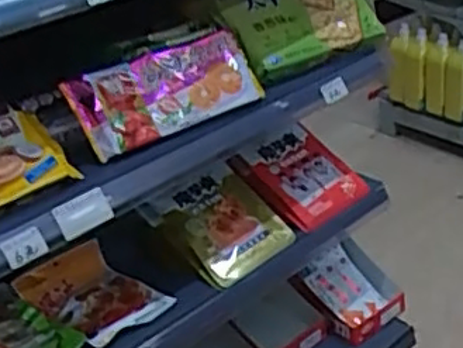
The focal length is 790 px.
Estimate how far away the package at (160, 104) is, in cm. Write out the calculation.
Endpoints: (79, 124), (245, 56)
Actual size: about 18.8 cm
Size in pixels = sqrt((245 - 79)^2 + (124 - 56)^2) = 179 px
Distance from the camera = focal length * actual size / size in pixels = 790 * 18.8 / 179 = 83.0 cm
